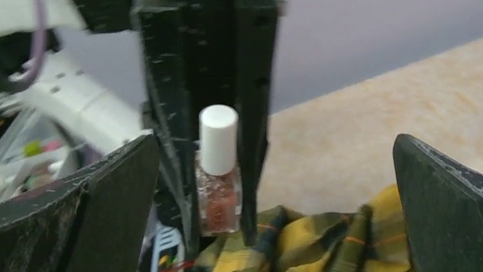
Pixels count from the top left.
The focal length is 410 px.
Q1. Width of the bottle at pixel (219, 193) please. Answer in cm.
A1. Close to 2.1 cm.

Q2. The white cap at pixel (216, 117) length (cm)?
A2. Estimated 3.4 cm.

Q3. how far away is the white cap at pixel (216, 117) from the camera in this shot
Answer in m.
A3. It's about 0.177 m away.

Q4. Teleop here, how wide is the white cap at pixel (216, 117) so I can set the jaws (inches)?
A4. It's about 0.6 in across.

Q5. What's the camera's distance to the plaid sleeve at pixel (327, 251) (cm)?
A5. I'd estimate 39.3 cm.

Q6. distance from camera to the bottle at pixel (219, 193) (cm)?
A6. The depth is 19.0 cm.

